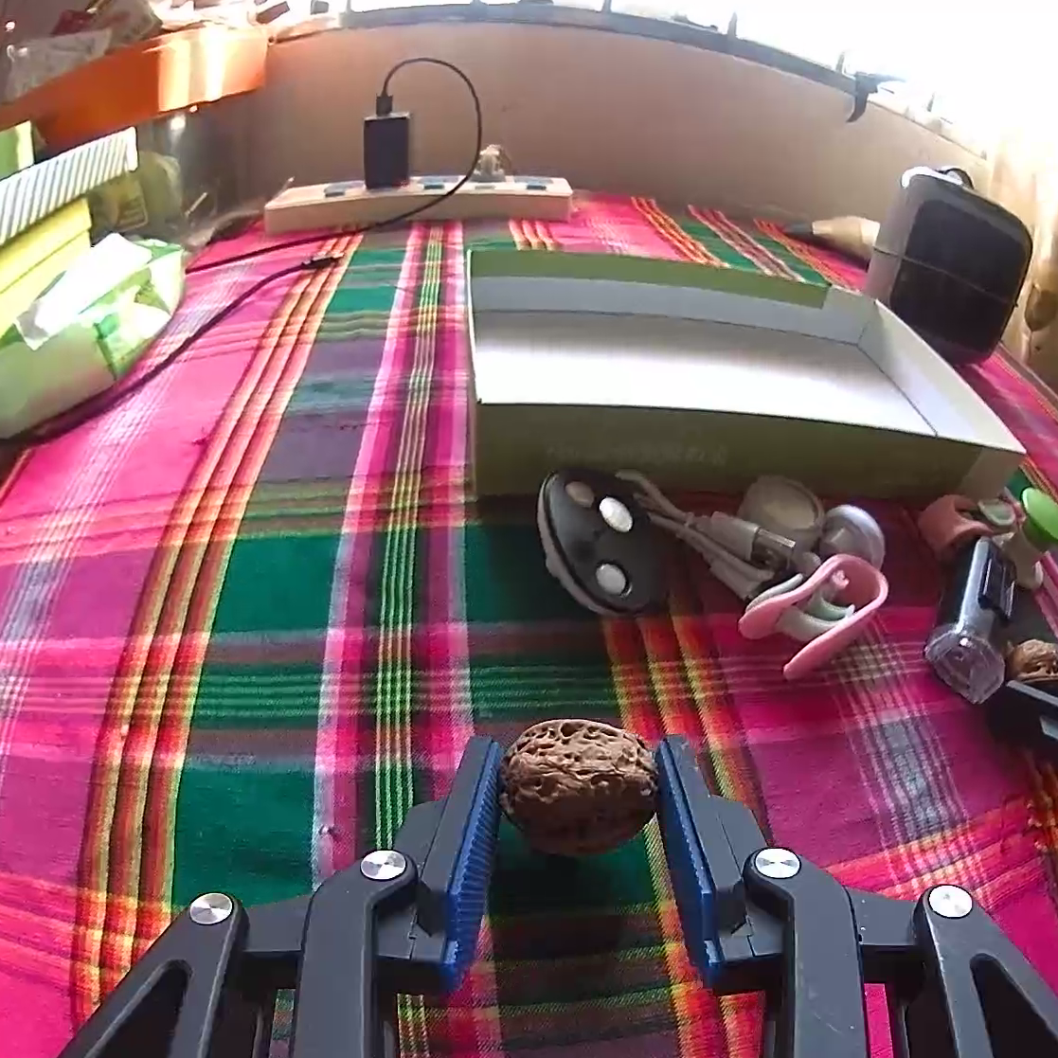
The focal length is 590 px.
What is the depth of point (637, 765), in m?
0.10
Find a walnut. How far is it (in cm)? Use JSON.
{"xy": [579, 785], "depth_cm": 9.9}
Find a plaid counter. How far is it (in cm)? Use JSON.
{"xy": [245, 624], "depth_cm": 14.6}
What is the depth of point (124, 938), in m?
0.09
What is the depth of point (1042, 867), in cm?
12.3
